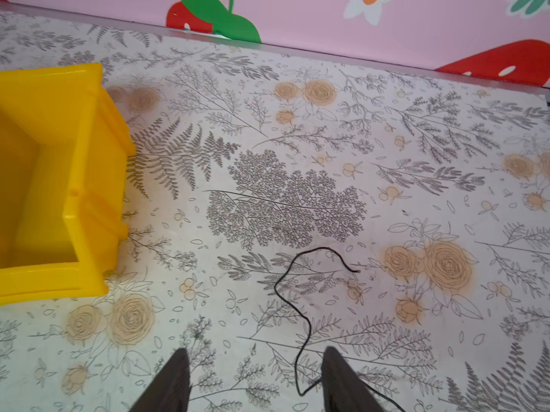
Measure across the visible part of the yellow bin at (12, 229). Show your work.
Actual size ≈ 18.3 cm
Edge pixels: (5, 71), (24, 300)
Apparent size = sqrt((24 - 5)^2 + (300 - 71)^2) = 230 px
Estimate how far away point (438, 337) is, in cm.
20.4
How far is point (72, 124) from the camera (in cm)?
26.4
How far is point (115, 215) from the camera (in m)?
0.22
